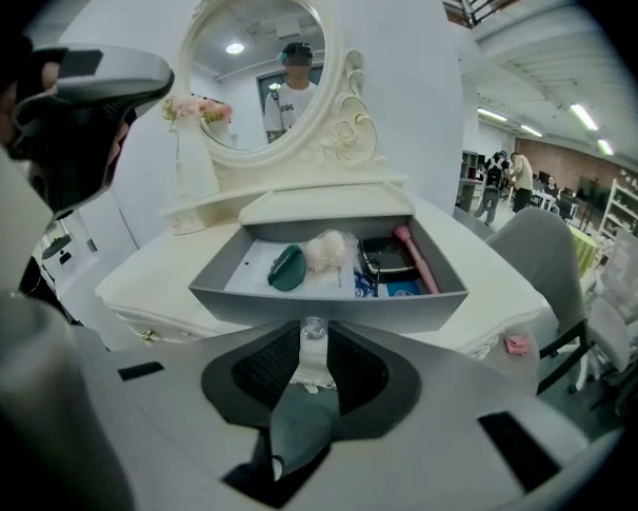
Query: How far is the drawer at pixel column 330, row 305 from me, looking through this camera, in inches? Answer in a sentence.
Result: From where the picture was taken, the drawer at pixel column 330, row 305 is about 4.7 in away.
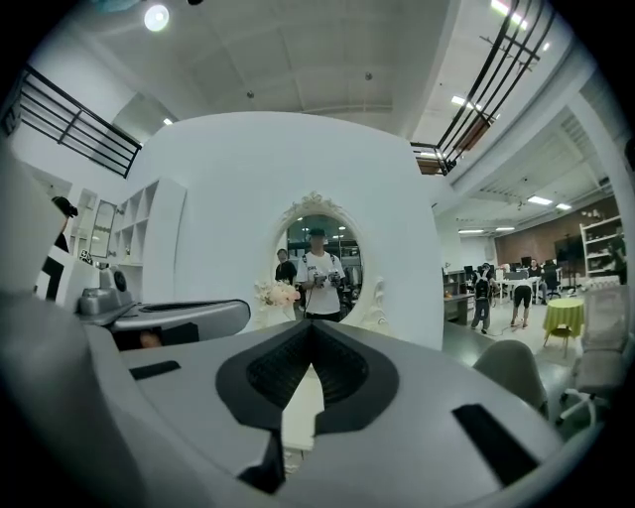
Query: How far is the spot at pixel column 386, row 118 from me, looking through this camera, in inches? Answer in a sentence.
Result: From where the picture was taken, the spot at pixel column 386, row 118 is about 127.8 in away.
